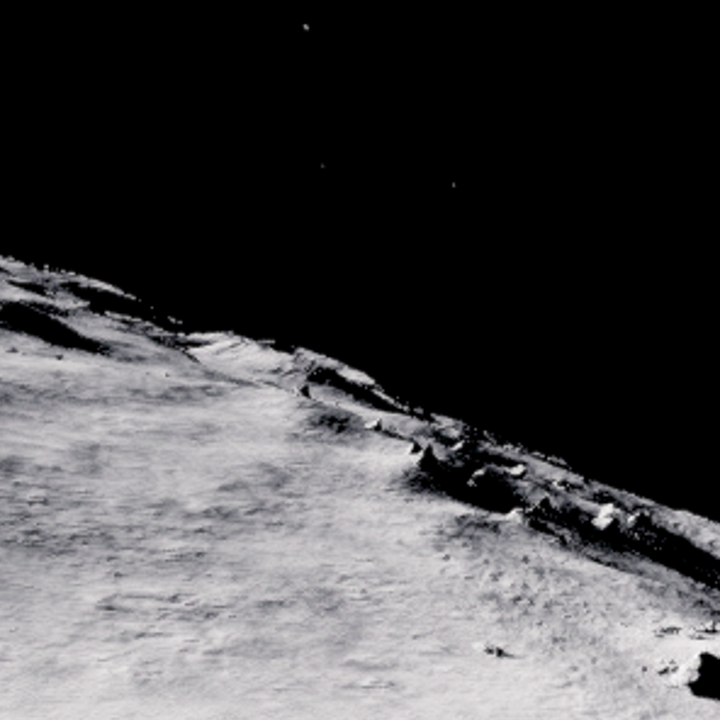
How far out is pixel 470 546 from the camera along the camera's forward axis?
6867 centimetres

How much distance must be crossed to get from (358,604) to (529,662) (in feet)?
36.5

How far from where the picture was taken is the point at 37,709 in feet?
67.2

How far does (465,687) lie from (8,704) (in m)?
19.1

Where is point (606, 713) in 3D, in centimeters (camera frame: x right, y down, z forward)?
(1053, 1517, 3109)

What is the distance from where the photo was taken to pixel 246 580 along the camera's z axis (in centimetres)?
4511

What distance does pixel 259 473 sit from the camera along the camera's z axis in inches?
3094

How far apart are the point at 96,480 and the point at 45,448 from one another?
926cm

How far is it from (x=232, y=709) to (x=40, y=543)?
20832 millimetres

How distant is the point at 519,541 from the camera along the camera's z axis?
7842cm

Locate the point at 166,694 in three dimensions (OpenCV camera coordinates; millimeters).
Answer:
(-6435, 11186, 23831)

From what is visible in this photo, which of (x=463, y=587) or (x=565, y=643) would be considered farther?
(x=463, y=587)

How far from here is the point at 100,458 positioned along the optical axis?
224ft

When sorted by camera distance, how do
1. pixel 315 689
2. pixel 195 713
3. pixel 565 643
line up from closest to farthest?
pixel 195 713, pixel 315 689, pixel 565 643

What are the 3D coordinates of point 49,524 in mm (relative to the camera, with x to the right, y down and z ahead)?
(-18195, 9870, 43746)

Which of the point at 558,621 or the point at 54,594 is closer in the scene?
the point at 54,594

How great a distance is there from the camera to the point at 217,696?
79.8 ft

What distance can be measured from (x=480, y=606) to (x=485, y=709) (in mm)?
21654

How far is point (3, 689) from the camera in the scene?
21.7 m

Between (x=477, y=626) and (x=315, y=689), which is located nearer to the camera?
(x=315, y=689)

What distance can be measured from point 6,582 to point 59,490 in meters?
21.1

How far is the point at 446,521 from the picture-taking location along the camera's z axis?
254 feet

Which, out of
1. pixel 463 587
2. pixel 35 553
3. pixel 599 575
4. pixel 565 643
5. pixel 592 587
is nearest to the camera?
pixel 35 553
